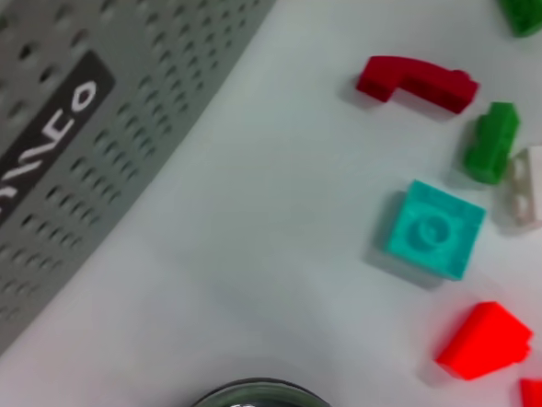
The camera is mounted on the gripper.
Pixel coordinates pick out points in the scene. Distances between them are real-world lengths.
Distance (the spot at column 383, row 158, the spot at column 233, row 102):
73 mm
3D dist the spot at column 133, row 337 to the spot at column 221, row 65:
116 mm
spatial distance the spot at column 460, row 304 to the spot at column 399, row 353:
33 mm
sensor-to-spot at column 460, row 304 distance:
240 mm
